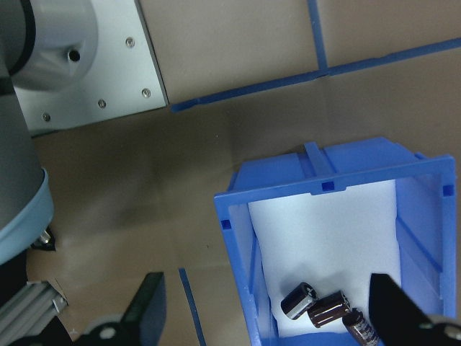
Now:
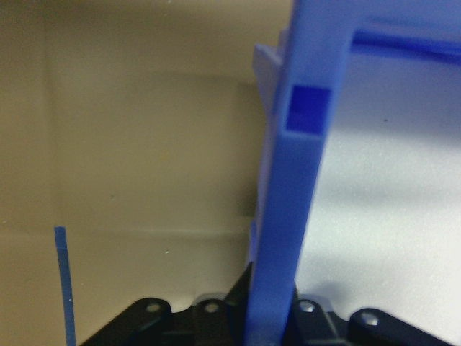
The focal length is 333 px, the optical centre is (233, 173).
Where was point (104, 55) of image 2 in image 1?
[188, 169]
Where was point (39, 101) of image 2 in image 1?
[158, 201]
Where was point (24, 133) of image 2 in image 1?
[153, 220]
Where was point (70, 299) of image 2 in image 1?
[196, 311]
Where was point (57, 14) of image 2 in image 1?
[159, 154]
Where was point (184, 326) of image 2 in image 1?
on the gripper
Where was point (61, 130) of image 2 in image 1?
[173, 215]
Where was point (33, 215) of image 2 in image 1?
[166, 265]
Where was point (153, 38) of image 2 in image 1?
[213, 155]
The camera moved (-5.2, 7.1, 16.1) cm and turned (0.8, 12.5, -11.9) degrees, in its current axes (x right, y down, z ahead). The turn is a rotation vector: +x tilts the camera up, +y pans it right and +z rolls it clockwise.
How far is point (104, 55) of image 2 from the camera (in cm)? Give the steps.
Match in image 1: (188, 169)
Lens distortion: small
Corrected for the turn = (188, 169) rotated by (-0.8, -12.5, 11.9) degrees = (113, 156)
Shift in y = 156 - 55 = 101 px
Pixels from centre = 156 - 173 = -17 px
Depth = (focal length * move down - pixels from centre * move ahead) / shift = (333 * 7.1 - (-17) * 16.1) / 101 = (2364.3 - (-273.7)) / 101 = 2638 / 101 = 26.1 cm
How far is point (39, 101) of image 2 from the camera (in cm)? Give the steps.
Match in image 1: (158, 201)
Lens distortion: small
Corrected for the turn = (158, 201) rotated by (-0.8, -12.5, 11.9) degrees = (72, 183)
Shift in y = 183 - 101 = 82 px
Pixels from centre = 183 - 173 = 10 px
Depth = (focal length * move down - pixels from centre * move ahead) / shift = (333 * 7.1 - 10 * 16.1) / 82 = (2364.3 - 161) / 82 = 2203.3 / 82 = 26.9 cm
